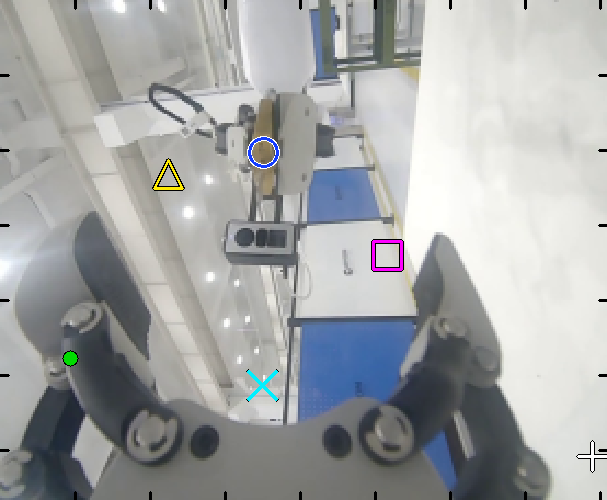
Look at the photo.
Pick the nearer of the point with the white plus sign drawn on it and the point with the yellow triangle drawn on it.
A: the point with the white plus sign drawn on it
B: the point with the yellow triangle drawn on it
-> A
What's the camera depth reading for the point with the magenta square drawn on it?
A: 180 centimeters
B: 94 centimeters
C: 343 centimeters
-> C
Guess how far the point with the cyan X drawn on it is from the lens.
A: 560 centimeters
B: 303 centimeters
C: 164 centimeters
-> A
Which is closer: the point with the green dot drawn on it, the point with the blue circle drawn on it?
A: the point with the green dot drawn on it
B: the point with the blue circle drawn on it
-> A
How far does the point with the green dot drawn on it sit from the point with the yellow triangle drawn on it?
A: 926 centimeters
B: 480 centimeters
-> B
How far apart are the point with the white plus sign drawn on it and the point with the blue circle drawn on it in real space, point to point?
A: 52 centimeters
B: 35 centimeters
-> B
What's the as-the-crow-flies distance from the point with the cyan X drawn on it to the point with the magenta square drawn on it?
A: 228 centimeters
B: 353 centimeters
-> B
